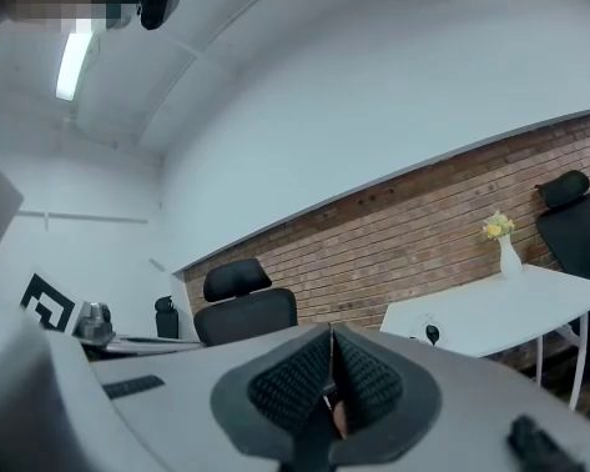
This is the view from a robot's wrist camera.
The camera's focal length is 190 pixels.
Q: How far is the surface at (240, 103) from me, looking through this camera (centimetres)?
A: about 159.2 cm
Q: How far is the surface at (497, 299) from me, looking through this camera (centimetres)?
A: about 45.0 cm
Q: How far is the surface at (399, 73) from me, looking through this camera (centimetres)?
A: about 80.5 cm
Q: How far is the surface at (413, 245) from me, looking through this camera (centimetres)?
A: about 89.9 cm
Q: How far is the surface at (307, 64) from me, looking through this camera (centimetres)?
A: about 117.9 cm
Q: How far is the surface at (468, 120) from me, looking through this camera (centimetres)?
A: about 61.2 cm
